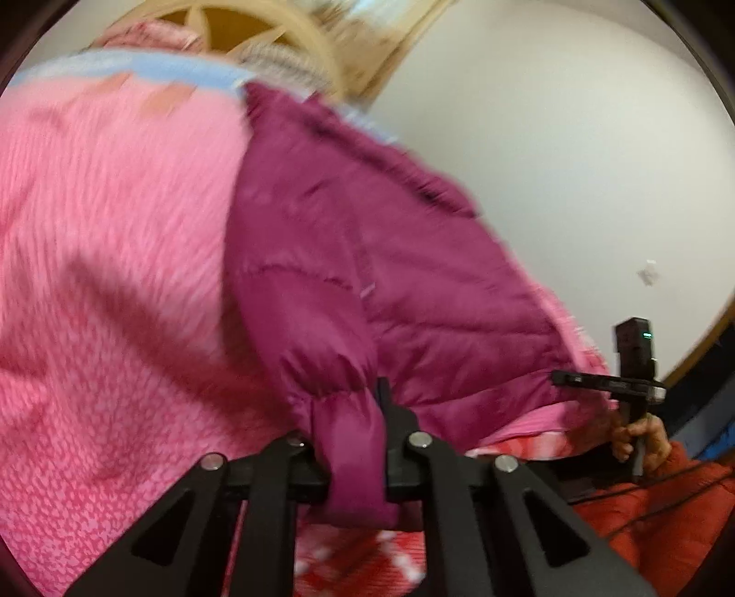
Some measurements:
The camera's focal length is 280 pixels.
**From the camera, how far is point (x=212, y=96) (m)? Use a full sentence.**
Point (x=212, y=96) is at a depth of 0.243 m.

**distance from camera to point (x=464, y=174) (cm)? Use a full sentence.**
In this image, the depth of point (x=464, y=174) is roughly 158.1 cm.

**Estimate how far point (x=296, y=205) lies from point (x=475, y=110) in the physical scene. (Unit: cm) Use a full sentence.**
The distance separating point (x=475, y=110) and point (x=296, y=205) is roughly 204.9 cm.

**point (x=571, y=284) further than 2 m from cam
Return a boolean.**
False

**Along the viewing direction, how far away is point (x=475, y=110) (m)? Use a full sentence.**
The depth of point (x=475, y=110) is 1.456 m.

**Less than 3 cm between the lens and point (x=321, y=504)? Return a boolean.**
False

